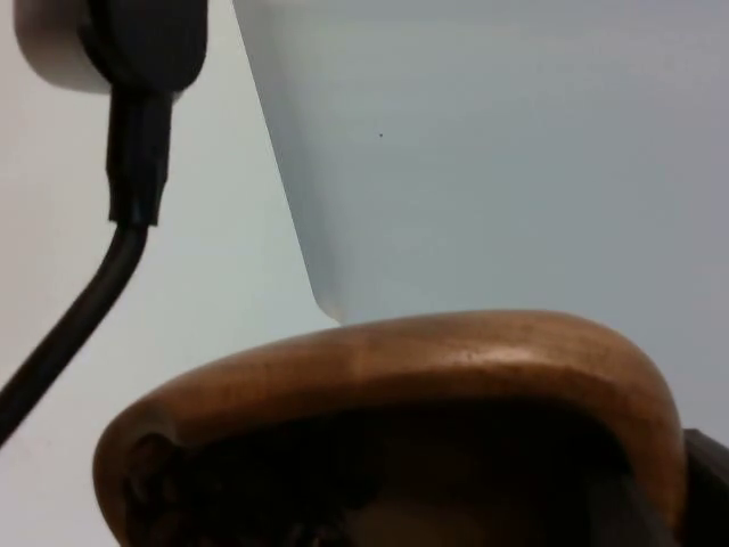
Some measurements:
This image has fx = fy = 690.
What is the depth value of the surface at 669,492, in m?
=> About 0.103 metres.
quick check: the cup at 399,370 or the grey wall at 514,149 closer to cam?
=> The cup.
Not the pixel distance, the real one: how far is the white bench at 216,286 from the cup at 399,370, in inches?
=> About 15.2 inches.
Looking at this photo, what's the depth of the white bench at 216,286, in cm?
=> About 48.0 centimetres.
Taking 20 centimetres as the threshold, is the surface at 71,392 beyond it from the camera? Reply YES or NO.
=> YES.
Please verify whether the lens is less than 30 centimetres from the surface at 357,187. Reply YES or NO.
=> NO.
